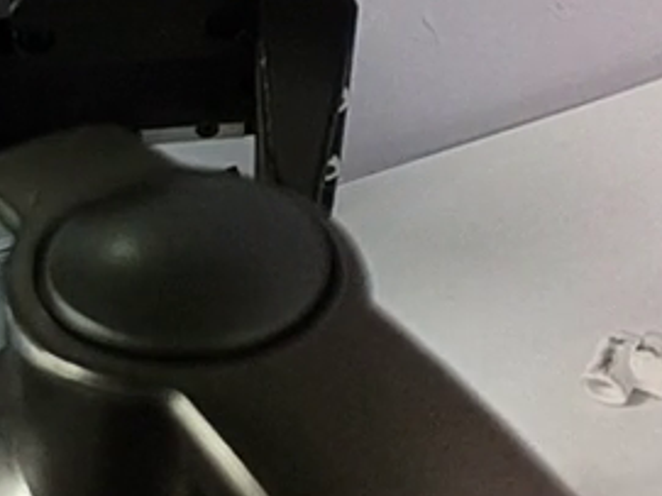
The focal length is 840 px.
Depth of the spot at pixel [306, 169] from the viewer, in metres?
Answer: Approx. 0.151 m
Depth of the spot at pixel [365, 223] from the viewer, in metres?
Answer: Approx. 0.740 m
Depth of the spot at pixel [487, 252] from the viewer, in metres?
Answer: Approx. 0.665 m
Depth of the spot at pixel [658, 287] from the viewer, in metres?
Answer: Approx. 0.582 m
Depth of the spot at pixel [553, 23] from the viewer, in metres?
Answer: Approx. 0.722 m
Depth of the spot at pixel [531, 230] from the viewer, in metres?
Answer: Approx. 0.666 m
